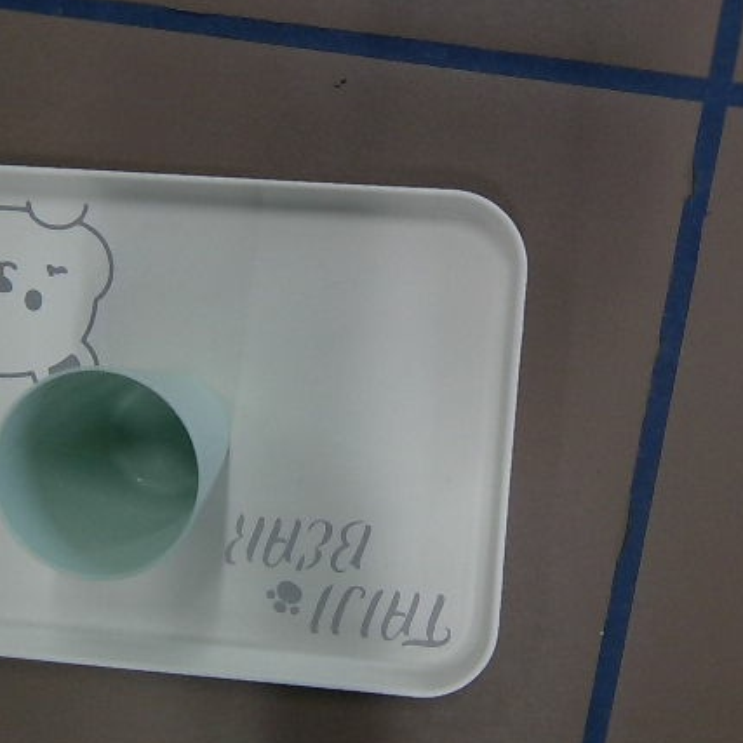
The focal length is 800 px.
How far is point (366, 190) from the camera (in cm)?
34.6
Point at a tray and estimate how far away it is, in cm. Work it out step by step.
Pixel: (378, 345)
Opposite edges: (155, 670), (182, 176)
Apparent size = sqrt((182 - 155)^2 + (670 - 176)^2) = 495 px
Actual size: about 22.3 cm
Distance from the camera = focal length * actual size / apparent size = 800 * 22.3 / 495 = 36.0 cm
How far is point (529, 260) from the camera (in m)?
0.350
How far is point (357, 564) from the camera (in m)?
0.363
